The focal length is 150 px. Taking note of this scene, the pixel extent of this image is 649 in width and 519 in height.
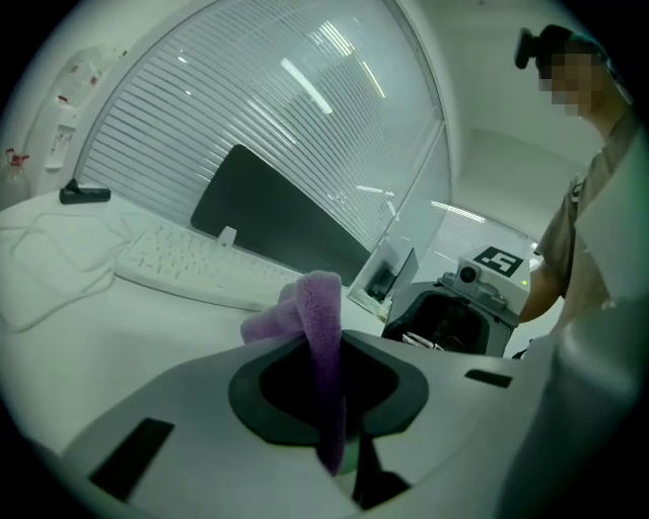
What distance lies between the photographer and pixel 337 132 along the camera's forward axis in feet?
1.54

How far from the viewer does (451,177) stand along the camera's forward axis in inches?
54.85

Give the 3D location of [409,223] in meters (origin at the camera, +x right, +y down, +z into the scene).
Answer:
(0.676, -0.268, 1.109)

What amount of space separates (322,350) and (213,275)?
205 mm

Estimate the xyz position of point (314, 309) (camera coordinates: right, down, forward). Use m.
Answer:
(-0.005, 0.031, 0.088)

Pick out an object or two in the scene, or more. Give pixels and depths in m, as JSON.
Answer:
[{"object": "purple cloth", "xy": [321, 312], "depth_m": 0.087}]

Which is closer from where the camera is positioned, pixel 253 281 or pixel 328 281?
pixel 328 281

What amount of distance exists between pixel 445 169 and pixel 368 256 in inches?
54.63

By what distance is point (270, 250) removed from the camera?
480mm

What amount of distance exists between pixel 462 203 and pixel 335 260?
2.24 metres

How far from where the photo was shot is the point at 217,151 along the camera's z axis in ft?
0.99

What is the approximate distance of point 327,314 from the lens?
0.09 metres

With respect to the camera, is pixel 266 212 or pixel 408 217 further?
pixel 408 217

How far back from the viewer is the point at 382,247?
98.9cm

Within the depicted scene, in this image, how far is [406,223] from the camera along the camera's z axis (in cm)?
107.1

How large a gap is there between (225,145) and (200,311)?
0.41 metres

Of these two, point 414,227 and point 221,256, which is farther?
point 414,227

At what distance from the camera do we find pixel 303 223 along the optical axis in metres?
0.51
